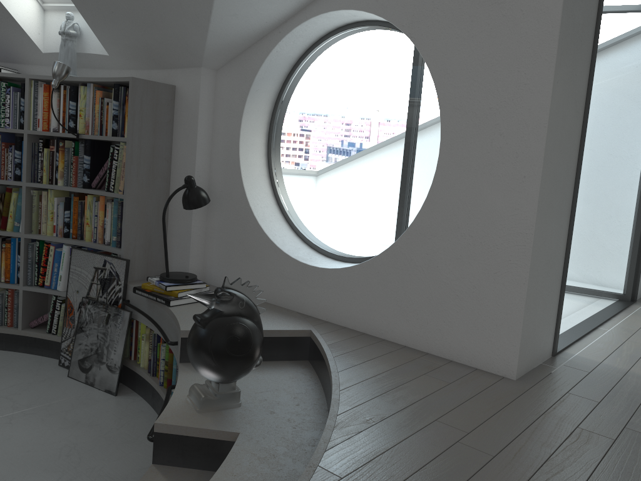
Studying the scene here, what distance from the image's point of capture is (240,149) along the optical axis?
368cm

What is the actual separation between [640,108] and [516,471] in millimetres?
26005

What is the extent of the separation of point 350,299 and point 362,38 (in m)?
31.7

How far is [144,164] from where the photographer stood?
3763 millimetres

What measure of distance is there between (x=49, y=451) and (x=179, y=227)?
160 cm

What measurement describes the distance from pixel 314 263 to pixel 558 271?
135 centimetres

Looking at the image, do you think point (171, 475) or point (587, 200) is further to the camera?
point (587, 200)

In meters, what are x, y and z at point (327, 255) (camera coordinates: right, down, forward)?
(0.04, 0.20, 3.55)

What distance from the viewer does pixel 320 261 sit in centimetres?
342

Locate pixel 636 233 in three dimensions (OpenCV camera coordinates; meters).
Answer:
(2.54, 0.08, 4.46)

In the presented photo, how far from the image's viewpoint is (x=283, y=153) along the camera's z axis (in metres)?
33.2

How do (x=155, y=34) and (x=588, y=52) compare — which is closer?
(x=588, y=52)

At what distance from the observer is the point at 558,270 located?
282cm

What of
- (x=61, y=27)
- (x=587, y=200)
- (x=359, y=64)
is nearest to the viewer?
(x=61, y=27)

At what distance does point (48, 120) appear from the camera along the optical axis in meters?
4.02

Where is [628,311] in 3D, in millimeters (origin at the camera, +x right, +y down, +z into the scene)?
(2327, 662, 4188)

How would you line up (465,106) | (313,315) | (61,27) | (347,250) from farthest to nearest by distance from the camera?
(347,250) → (61,27) → (313,315) → (465,106)

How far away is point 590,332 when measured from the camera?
3.47 meters

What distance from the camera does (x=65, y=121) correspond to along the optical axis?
13.0ft

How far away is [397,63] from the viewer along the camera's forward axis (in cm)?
3298

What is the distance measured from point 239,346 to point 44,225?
100 inches

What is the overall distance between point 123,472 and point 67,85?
9.45ft

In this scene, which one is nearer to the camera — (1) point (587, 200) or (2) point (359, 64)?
(1) point (587, 200)
